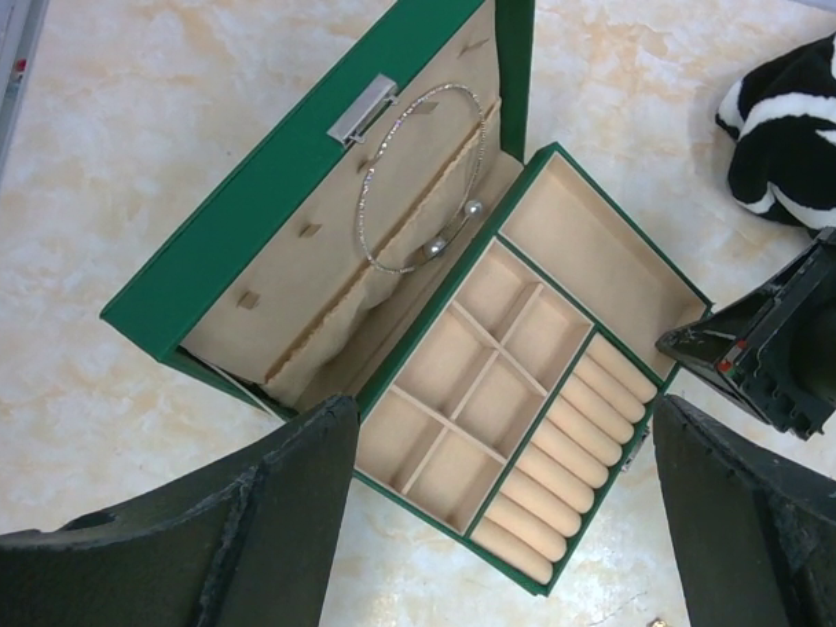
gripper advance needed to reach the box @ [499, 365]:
4.7 inches
